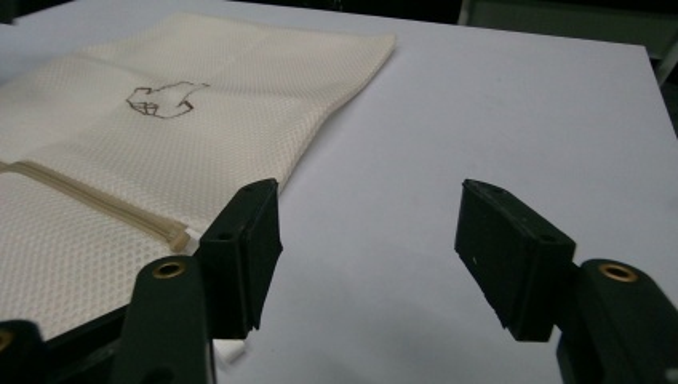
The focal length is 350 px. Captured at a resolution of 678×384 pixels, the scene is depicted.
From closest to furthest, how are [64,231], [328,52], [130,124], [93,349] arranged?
[93,349], [64,231], [130,124], [328,52]

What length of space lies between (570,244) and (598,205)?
163 mm

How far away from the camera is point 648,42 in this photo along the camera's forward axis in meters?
1.216

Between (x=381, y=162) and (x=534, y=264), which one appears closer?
(x=534, y=264)

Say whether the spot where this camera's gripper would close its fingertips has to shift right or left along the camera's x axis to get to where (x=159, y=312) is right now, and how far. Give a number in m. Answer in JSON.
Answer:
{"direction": "left", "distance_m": 0.039}

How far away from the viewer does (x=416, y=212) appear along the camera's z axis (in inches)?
7.86

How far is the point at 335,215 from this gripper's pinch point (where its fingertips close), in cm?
8.9

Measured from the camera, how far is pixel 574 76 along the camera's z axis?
305mm

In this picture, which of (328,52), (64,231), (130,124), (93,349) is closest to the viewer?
(93,349)

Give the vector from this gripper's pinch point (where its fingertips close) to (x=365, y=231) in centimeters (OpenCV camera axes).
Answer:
(0.6, 1.3, 7.9)

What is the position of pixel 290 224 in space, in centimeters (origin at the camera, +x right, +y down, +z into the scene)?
(-2.7, 1.8, 19.5)

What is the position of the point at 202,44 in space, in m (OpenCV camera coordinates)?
(-0.152, -0.167, 0.387)

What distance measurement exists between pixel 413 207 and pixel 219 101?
7.44 inches

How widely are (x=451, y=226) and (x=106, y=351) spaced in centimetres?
16.6

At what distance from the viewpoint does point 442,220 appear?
0.194m

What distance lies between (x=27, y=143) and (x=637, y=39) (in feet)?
5.573

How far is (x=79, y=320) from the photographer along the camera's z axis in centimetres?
15.7

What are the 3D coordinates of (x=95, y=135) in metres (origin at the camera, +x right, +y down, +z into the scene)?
(-0.184, -0.044, 0.262)

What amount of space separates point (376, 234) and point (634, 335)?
0.139 metres

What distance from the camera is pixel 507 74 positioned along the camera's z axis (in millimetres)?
312

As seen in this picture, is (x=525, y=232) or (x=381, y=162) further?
(x=381, y=162)

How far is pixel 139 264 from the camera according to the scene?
17.6cm

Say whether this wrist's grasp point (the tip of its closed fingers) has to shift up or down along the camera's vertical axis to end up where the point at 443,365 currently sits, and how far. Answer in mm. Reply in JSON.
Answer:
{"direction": "down", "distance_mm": 62}

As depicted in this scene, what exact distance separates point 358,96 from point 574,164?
0.536ft

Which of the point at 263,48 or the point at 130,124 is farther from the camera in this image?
the point at 263,48

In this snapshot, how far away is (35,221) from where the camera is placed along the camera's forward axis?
0.657ft

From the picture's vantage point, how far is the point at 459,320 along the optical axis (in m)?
0.153
